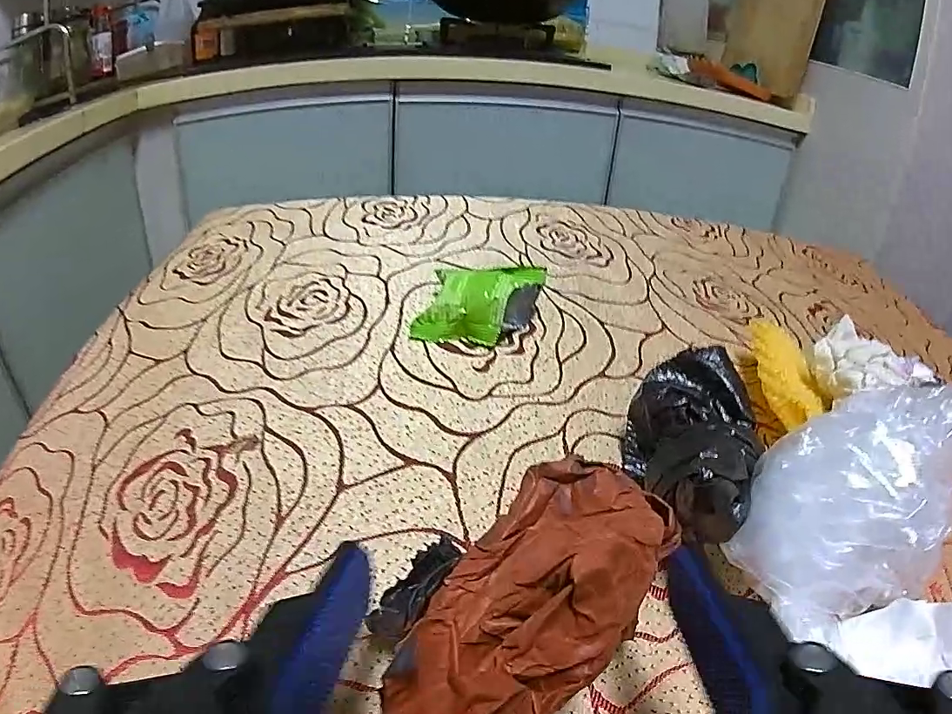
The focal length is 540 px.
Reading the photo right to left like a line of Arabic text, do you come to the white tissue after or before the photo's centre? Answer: Before
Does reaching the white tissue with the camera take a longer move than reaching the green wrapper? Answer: No
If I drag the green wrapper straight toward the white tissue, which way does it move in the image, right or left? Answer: Right
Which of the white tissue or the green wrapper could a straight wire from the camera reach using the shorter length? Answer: The white tissue
